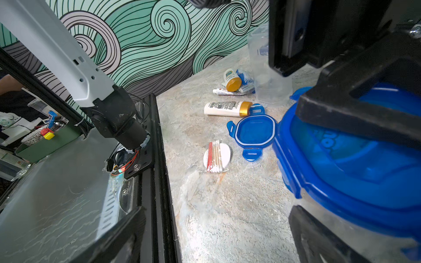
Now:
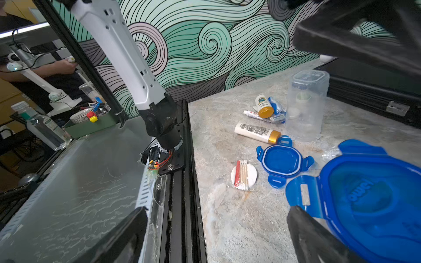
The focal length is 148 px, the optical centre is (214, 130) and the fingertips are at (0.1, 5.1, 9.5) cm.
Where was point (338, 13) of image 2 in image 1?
out of view
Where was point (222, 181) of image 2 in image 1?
[195, 168]
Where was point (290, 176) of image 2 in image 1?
[265, 145]
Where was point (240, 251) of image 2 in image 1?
[218, 241]
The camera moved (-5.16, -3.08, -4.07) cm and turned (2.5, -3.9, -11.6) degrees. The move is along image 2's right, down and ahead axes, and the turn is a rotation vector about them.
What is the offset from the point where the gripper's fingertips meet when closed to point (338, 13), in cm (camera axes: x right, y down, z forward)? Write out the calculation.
Same point in image 1: out of view, so can't triangulate
Depth ≈ 10.1 cm
Right of the camera ≈ 8.5 cm
Down from the camera ≈ -7.4 cm
From the fingertips = (right, down, depth) − fingertips = (8.5, -7.4, 10.1) − (0.1, 5.1, 9.5) = (8.4, -12.5, 0.6) cm
Between the fingers? no
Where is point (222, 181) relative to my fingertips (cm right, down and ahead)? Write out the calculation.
Same point in image 1: (195, 168)
Lens distortion: small
With the camera's turn undone = (195, 168) rotated by (-2.5, 3.9, 11.6) degrees = (197, 171)
Disparity in x = 197 − 222 = -25 px
Pixels from centre = 197 − 214 = -17 px
Depth = (focal length × move right − pixels from centre × move ahead) / disparity = (148 × (-5.16) − (-17) × (-4.07)) / (-25) = (-763.68 − 69.19) / (-25) = -832.87 / (-25) = 33.3 cm
Right of the camera ≈ 1.8 cm
Down from the camera ≈ 10.8 cm
From the fingertips = (right, down, depth) − fingertips = (1.8, 10.8, 33.3) − (0.1, 5.1, 9.5) = (1.7, 5.7, 23.8) cm
Between the fingers? no
